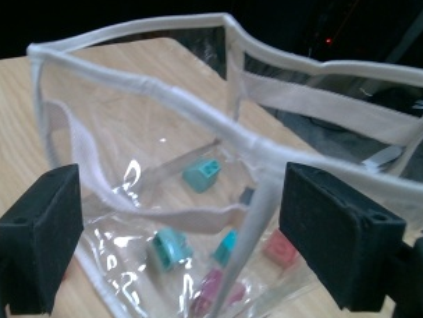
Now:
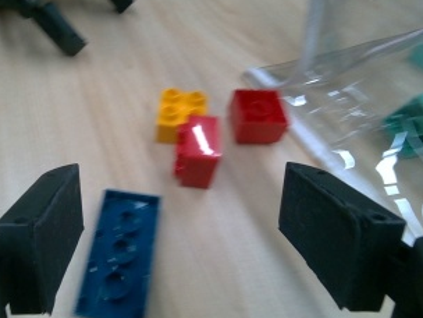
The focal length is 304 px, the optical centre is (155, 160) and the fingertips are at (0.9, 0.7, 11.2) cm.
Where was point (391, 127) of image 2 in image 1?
[154, 248]
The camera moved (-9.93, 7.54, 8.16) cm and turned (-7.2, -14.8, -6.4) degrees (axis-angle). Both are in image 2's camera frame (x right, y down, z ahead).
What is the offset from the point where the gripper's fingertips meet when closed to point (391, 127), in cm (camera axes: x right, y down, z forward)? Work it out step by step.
Match in image 1: (154, 248)
Lens distortion: small
With the camera's turn undone = (154, 248) rotated by (7.2, 14.8, 6.4) degrees = (225, 213)
Parallax in x = 225 - 391 = -166 px
Pixels from centre = 225 - 155 = 70 px
Depth = (focal length · move right - pixels from centre · move ahead) / parallax = (304 · (-9.93) - 70 · 8.16) / (-166) = (-3018.72 - 571.2) / (-166) = -3589.92 / (-166) = 21.6 cm
Right of the camera ≈ 17.0 cm
Down from the camera ≈ -2.4 cm
From the fingertips = (right, down, depth) - fingertips = (17.0, -2.4, 21.6) - (0.9, 0.7, 11.2) = (16.1, -3.1, 10.4) cm
Between the fingers? no
